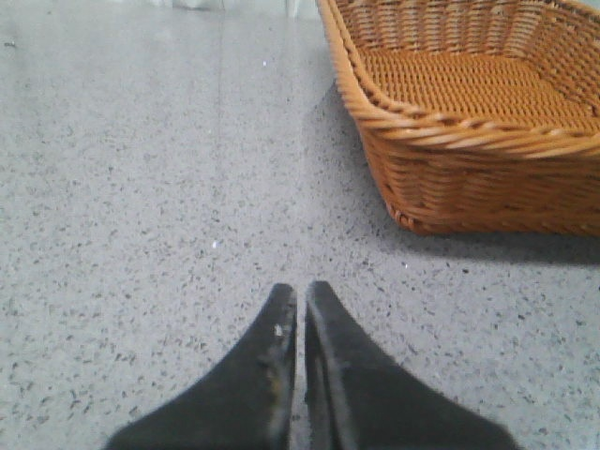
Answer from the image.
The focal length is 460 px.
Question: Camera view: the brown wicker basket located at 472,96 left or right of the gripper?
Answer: Right.

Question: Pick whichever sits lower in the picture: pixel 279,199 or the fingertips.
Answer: The fingertips.

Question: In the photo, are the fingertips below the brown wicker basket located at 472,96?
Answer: Yes.

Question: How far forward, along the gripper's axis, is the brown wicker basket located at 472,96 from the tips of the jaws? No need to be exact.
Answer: Approx. 0.28 m.

